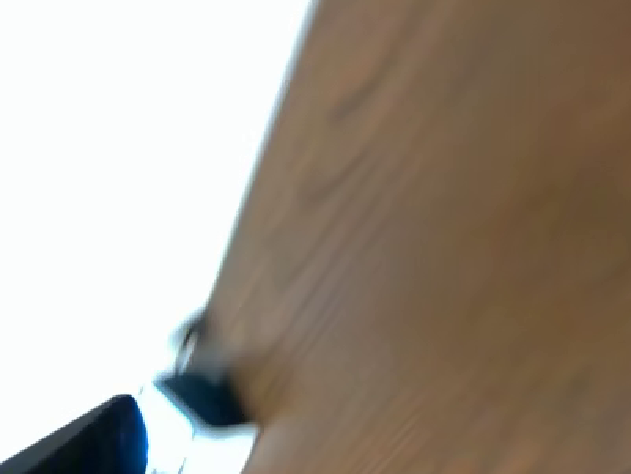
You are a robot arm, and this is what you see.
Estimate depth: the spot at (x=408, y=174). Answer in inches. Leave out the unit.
12.5
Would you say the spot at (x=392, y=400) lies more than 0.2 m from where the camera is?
Yes.
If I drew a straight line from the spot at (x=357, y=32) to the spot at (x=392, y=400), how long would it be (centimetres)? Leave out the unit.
25.4
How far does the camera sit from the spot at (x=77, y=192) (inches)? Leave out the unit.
15.4
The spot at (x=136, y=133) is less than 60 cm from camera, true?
Yes.
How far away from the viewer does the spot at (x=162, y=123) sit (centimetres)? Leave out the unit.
37.4
